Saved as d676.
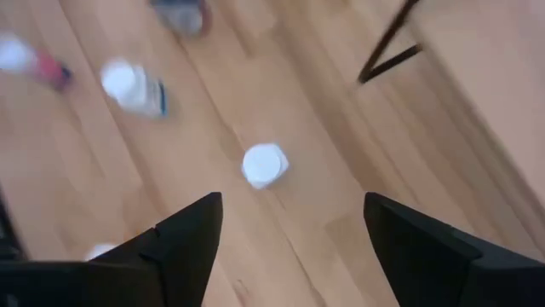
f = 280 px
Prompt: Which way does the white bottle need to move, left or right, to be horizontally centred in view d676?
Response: right

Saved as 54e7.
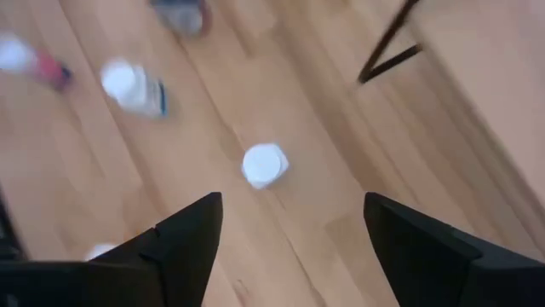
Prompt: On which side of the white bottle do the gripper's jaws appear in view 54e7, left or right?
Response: right

